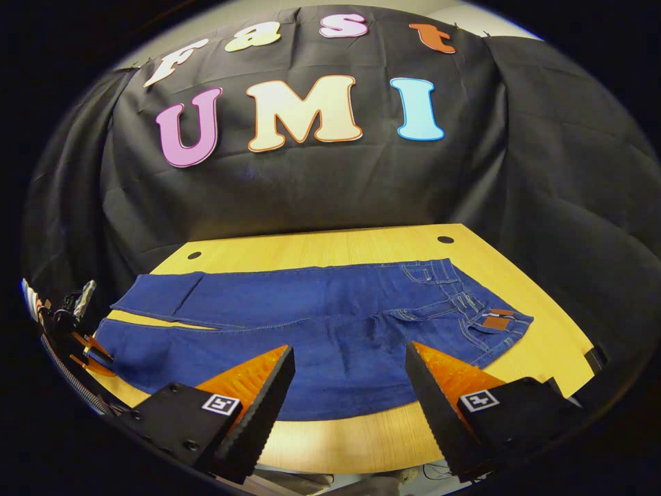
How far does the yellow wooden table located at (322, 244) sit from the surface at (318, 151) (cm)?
about 38.3cm
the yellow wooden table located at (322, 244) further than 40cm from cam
yes
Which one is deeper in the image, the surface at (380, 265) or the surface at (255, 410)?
the surface at (380, 265)
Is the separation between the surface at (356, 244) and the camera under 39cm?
no
